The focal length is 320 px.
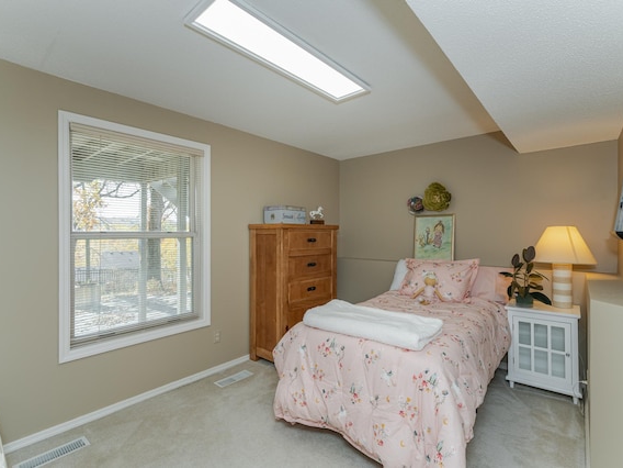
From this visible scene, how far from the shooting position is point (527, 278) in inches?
121

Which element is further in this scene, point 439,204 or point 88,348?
point 439,204

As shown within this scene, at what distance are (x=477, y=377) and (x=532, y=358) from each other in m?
1.14

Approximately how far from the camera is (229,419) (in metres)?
2.36

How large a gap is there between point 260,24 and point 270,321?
2605mm

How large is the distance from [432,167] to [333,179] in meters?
1.36

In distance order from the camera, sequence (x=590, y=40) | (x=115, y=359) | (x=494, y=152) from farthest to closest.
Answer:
1. (x=494, y=152)
2. (x=115, y=359)
3. (x=590, y=40)

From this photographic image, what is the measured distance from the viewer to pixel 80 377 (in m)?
2.31

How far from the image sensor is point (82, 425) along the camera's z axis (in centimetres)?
226

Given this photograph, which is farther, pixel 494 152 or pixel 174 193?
pixel 494 152

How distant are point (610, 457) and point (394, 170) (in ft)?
10.6

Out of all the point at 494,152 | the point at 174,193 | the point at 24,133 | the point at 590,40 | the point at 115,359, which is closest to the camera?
the point at 590,40

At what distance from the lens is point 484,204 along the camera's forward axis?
3.58 metres

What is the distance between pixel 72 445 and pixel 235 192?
235 cm

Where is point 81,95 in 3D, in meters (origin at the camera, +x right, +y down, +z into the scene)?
(-1.67, -1.01, 2.30)

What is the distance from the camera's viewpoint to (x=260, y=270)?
3.46 meters

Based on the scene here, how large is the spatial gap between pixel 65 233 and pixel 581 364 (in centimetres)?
434

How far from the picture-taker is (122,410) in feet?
8.11

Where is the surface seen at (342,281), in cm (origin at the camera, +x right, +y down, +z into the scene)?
(43, 66, 452)

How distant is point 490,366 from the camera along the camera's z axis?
7.98 feet

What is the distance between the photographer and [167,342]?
2813 millimetres

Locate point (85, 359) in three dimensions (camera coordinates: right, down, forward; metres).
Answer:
(-1.67, 0.92, 2.33)
